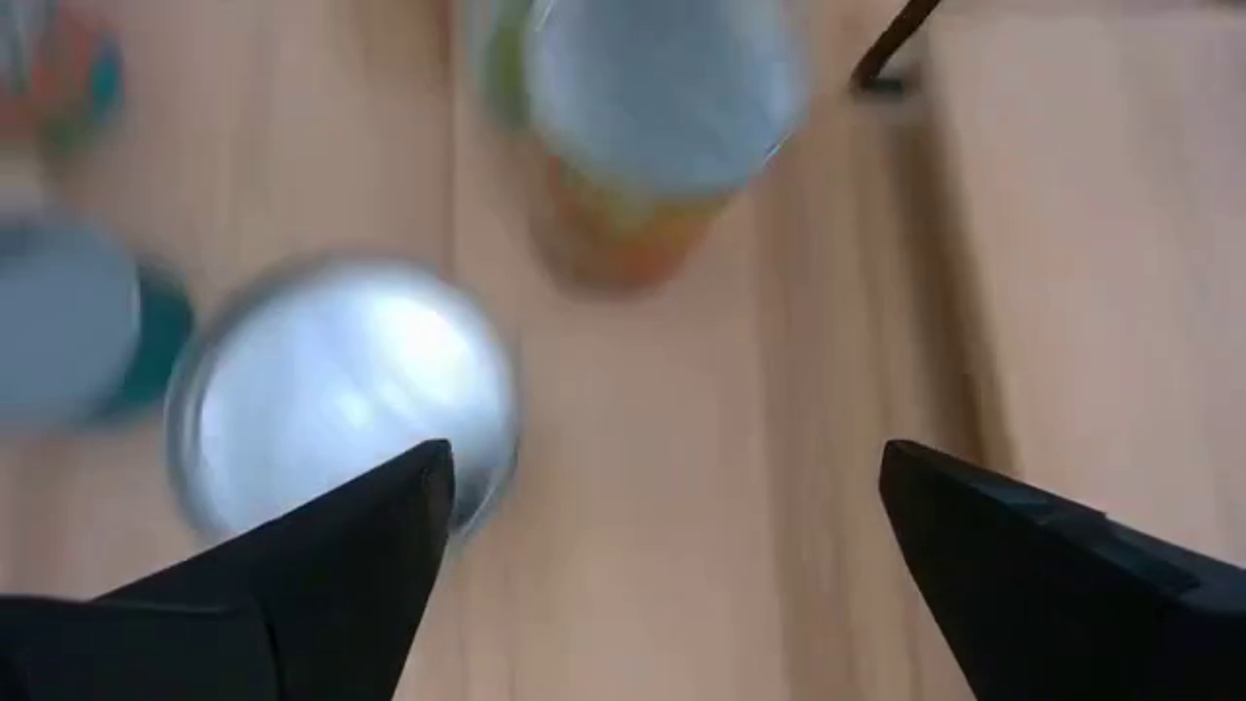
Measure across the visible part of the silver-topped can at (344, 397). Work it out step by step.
True span ≈ 6.7 cm
Opposite edges: (166, 402), (517, 394)
Span in the image = √((517 - 166)² + (402 - 394)²) = 351 px
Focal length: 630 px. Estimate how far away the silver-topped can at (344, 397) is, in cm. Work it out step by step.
Distance from the camera = focal length · true span / span in the image = 630 · 6.7 / 351 = 12.0 cm
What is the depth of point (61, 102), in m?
0.21
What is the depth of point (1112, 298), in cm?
21.3
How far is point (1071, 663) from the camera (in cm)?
6.8
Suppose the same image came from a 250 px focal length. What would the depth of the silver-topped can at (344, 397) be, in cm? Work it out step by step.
Distance from the camera = focal length · true span / span in the image = 250 · 6.7 / 351 = 4.8 cm
